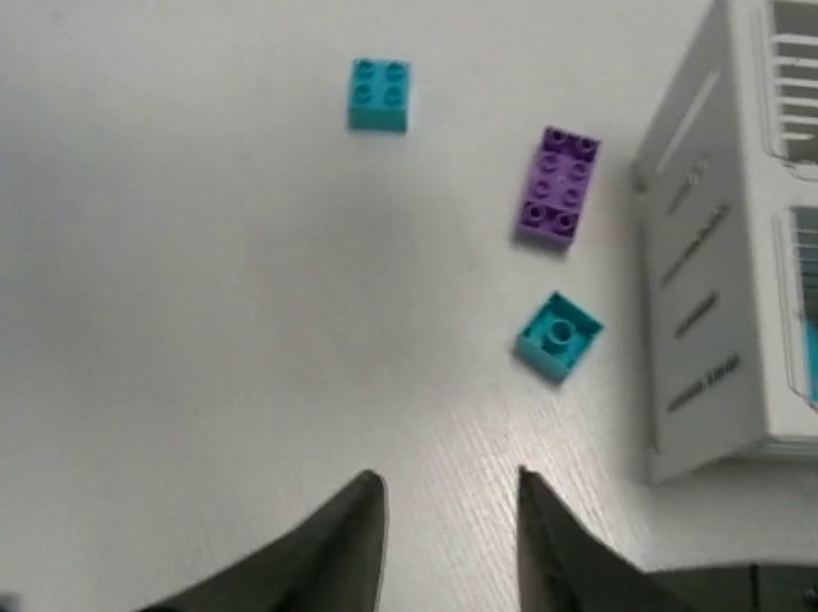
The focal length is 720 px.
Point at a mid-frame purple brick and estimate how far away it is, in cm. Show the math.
Pixel: (563, 162)
Edge pixels: (529, 178), (584, 193)
Size in the image = sqrt((584 - 529)^2 + (193 - 178)^2) = 57 px
True size ≈ 3.0 cm
Depth = focal length * true size / size in the image = 720 * 3.0 / 57 = 37.9 cm
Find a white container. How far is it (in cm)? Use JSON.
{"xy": [817, 175], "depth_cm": 26.2}
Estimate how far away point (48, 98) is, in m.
0.395
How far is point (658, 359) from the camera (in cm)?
35.6
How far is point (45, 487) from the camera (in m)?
0.343
